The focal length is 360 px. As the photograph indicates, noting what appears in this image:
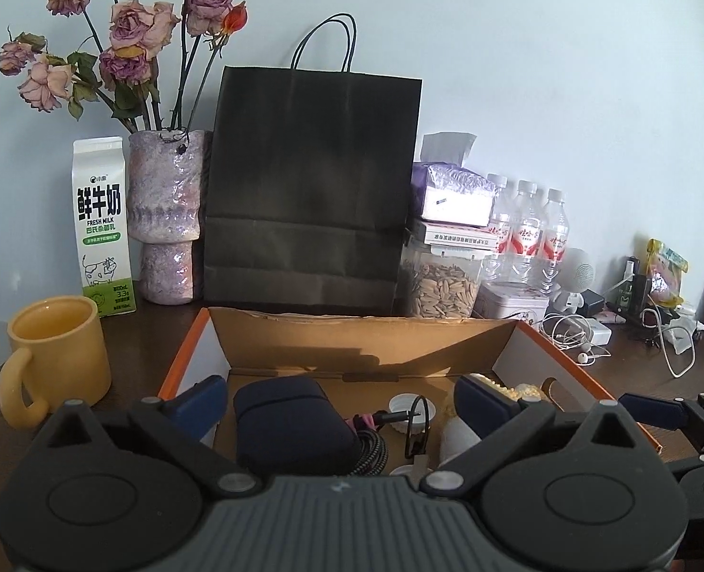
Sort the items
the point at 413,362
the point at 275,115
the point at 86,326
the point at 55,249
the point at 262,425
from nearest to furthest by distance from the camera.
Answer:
the point at 262,425 < the point at 86,326 < the point at 413,362 < the point at 275,115 < the point at 55,249

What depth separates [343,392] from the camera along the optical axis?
0.327 meters

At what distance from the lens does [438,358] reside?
1.185 ft

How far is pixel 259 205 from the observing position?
425 mm

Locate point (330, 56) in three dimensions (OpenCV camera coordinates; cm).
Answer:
(-2.9, -34.1, 45.0)

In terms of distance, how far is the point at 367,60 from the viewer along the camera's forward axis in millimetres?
459

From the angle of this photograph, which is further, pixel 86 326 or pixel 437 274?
pixel 437 274

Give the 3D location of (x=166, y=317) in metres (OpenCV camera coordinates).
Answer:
(-0.242, 0.041, 0.419)

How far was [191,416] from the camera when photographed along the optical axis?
10.0 cm

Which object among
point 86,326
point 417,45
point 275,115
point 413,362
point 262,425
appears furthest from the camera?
point 417,45

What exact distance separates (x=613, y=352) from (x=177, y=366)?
1.985 feet

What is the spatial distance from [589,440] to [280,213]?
1.356 feet

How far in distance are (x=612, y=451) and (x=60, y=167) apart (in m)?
0.750

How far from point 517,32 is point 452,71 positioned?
0.536 feet

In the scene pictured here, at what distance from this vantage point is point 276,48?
1.434 feet

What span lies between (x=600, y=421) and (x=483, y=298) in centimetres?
44.4

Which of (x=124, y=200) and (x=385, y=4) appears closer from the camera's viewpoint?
(x=124, y=200)

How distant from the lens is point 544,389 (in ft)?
0.986

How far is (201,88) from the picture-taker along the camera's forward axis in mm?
421

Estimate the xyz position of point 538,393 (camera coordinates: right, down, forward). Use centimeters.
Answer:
(15.5, 8.9, 25.8)

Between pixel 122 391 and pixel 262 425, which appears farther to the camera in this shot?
pixel 122 391

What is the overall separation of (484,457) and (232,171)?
423mm

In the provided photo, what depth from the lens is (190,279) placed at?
46.2cm
